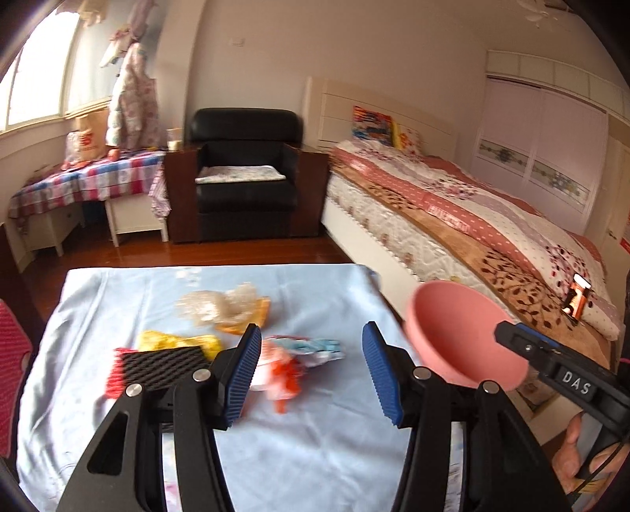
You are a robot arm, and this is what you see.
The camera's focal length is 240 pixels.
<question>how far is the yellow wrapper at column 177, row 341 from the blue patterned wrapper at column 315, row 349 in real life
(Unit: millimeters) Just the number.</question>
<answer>148</answer>
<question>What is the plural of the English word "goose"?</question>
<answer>Geese</answer>
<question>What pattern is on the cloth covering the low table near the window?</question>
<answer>It has a checked plaid pattern.</answer>
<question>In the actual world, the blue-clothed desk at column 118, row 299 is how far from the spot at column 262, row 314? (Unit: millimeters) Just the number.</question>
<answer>223</answer>
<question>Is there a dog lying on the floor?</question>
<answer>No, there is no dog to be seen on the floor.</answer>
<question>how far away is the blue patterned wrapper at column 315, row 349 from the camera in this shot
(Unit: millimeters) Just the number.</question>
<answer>237</answer>
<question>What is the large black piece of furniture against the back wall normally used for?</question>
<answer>It is an armchair, normally used for sitting on.</answer>
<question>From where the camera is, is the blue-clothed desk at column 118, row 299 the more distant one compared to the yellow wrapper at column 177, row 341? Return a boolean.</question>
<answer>True</answer>
